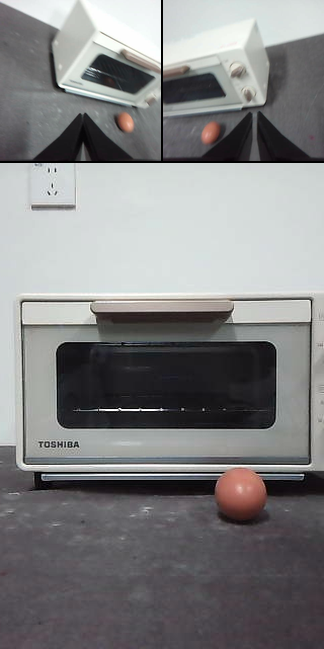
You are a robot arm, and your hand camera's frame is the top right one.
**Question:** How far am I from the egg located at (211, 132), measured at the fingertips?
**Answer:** 0.294 m

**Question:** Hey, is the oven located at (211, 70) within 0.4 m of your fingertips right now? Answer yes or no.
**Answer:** yes

